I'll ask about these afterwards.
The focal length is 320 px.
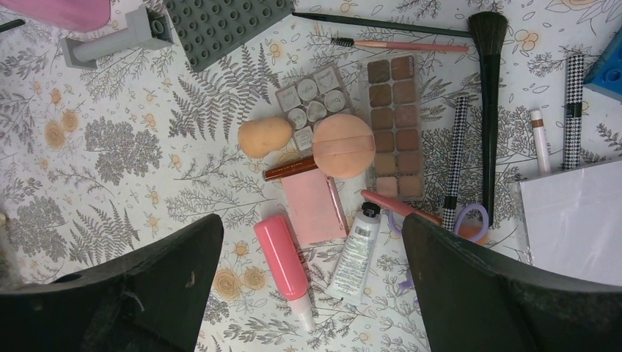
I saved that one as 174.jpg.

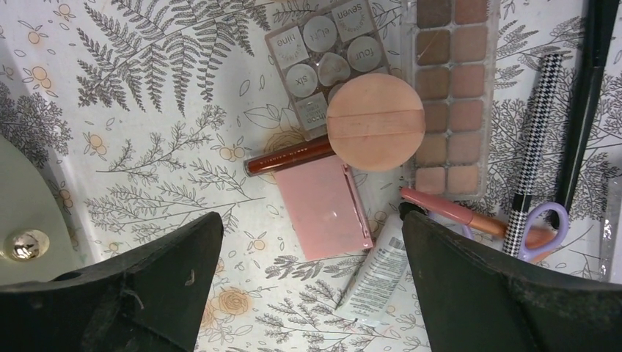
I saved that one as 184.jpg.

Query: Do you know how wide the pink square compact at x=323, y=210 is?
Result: roughly 5.3 centimeters
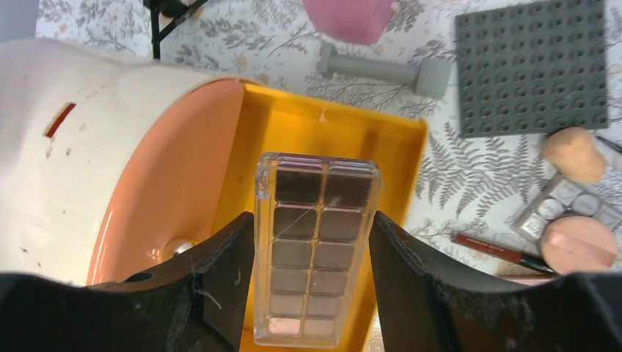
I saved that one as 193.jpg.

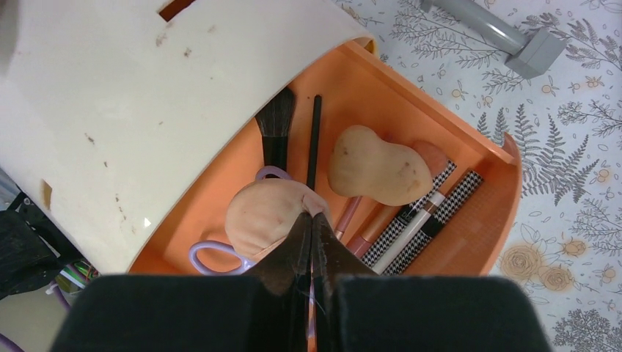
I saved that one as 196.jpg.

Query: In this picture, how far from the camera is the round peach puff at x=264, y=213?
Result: 14.4 centimeters.
